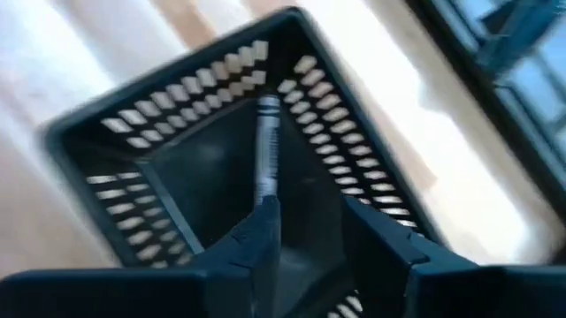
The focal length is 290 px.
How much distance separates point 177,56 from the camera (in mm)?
162

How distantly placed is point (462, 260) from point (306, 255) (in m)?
0.112

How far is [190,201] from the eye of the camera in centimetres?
15.4

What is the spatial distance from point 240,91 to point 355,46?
3.40 inches

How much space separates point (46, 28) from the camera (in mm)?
149

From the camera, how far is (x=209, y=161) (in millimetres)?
158

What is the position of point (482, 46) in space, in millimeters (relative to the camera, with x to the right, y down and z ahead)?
(130, -76, 191)

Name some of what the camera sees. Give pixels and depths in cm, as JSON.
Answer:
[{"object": "grey crayon", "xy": [266, 150], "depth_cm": 15.9}, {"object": "black tray", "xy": [116, 168], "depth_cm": 12.7}]

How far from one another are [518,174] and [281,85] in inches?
7.26

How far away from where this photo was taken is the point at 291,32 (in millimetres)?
126

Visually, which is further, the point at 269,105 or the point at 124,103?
the point at 269,105

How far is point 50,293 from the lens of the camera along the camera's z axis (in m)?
0.035

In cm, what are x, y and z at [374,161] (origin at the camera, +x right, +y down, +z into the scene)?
(4.1, 0.1, 13.5)

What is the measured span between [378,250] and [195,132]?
11.9 centimetres

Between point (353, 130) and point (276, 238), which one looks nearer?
point (276, 238)

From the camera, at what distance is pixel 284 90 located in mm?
161

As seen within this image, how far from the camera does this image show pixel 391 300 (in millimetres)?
68

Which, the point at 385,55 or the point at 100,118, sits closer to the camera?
the point at 100,118
